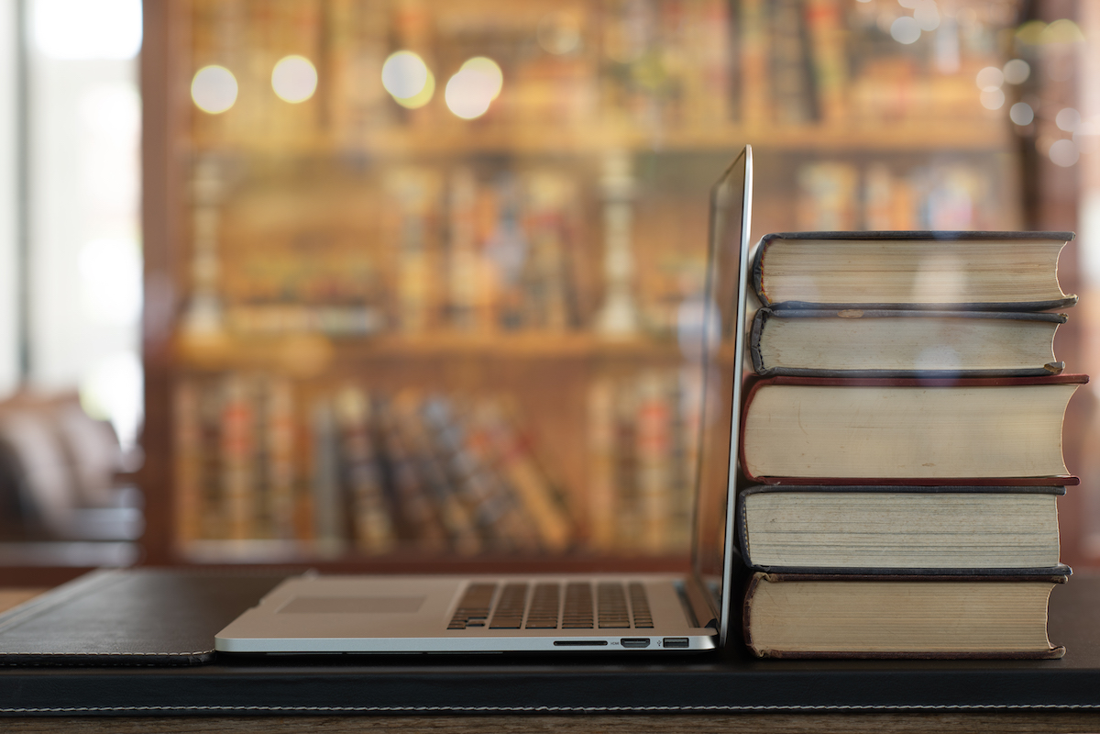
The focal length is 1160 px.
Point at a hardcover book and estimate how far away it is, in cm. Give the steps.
Pixel: (904, 428)
Opposite edges: (742, 431), (1060, 428)
Apparent span = sqrt((1060 - 742)^2 + (431 - 428)^2) = 318 px
Real span ≈ 14.5 cm
Depth = focal length * real span / apparent span = 1160 * 14.5 / 318 = 52.9 cm
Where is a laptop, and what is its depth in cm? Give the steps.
Pixel: (563, 595)
Opposite edges: (215, 649), (739, 397)
Apparent span = sqrt((739 - 215)^2 + (649 - 397)^2) = 581 px
Real span ≈ 28.9 cm
Depth = focal length * real span / apparent span = 1160 * 28.9 / 581 = 57.7 cm
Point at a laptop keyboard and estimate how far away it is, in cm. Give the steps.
Pixel: (552, 606)
Opposite edges: (456, 610), (647, 606)
Apparent span = sqrt((647 - 456)^2 + (610 - 606)^2) = 191 px
Real span ≈ 9.7 cm
Depth = focal length * real span / apparent span = 1160 * 9.7 / 191 = 58.9 cm
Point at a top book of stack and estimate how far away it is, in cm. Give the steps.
Pixel: (911, 271)
Opposite edges: (753, 271), (1056, 271)
Apparent span = 1056 - 753 = 303 px
Real span ≈ 14.0 cm
Depth = focal length * real span / apparent span = 1160 * 14.0 / 303 = 53.6 cm
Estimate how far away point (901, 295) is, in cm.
53.4
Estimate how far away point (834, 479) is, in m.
0.53
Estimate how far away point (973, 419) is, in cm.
52.7
